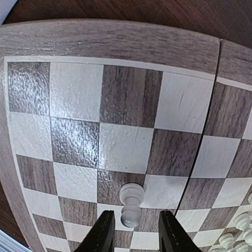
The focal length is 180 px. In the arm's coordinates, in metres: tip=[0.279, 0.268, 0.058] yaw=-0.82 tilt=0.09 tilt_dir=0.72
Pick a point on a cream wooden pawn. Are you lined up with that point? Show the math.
Cream wooden pawn: at (131, 204)
Spot straight below the gripper: (136, 219)
Gap right in the image ~ -0.002 m
Gap up in the image ~ 0.008 m
Image right, in the arm's axes = (cos(yaw), sin(yaw)) = (cos(-0.82), sin(-0.82)) = (0.682, -0.731)
Image up, in the arm's axes = (-sin(yaw), cos(yaw)) = (0.731, 0.682)
Move = gap right * image right + gap up * image up = -0.002 * (0.682, -0.731) + 0.008 * (0.731, 0.682) = (0.004, 0.007) m
New position = tip + move = (0.279, 0.268) + (0.004, 0.007) = (0.283, 0.275) m
Distance to move = sqrt(0.004**2 + 0.007**2) = 0.008 m
Lined up (within 0.02 m)? 0.008 < 0.02, so yes
